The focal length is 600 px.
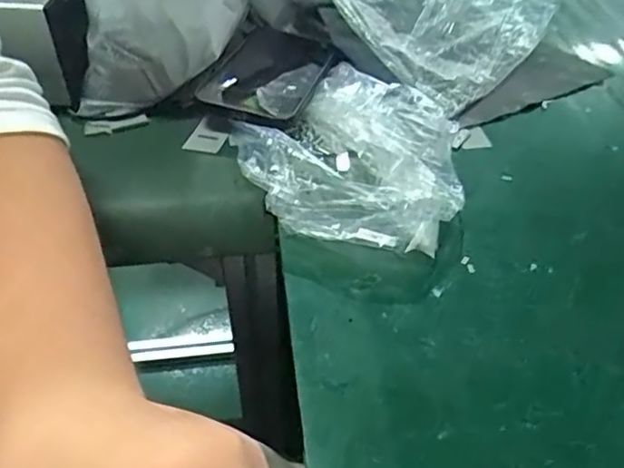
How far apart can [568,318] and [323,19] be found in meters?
0.330

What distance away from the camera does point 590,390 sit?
297mm

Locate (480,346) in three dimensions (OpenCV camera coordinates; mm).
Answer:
(88, 59, 313)

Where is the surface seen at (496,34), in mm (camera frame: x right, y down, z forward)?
(162, -175, 526)

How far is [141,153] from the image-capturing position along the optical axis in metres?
0.416

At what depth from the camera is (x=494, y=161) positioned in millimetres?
425

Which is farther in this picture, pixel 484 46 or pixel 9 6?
pixel 484 46

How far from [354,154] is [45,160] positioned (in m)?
0.197

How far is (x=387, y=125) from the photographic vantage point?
39.4 centimetres

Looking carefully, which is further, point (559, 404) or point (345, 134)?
point (345, 134)

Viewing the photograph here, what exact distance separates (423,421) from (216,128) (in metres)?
0.240

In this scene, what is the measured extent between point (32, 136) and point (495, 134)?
315 mm

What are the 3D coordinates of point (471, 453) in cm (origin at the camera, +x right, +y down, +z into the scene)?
(7.2, 9.9, 27.2)

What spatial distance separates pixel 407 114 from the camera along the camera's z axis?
0.396 metres

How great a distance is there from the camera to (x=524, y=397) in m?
0.292

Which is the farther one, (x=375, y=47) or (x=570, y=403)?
(x=375, y=47)

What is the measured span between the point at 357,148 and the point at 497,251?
11.4 cm

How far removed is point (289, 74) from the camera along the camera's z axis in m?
0.573

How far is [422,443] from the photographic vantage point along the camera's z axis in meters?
0.275

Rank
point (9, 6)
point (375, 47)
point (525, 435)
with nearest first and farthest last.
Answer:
point (525, 435)
point (9, 6)
point (375, 47)

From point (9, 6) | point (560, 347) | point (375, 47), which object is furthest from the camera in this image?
point (375, 47)

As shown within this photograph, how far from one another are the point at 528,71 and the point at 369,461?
0.359 m

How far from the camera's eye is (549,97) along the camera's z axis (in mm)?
472
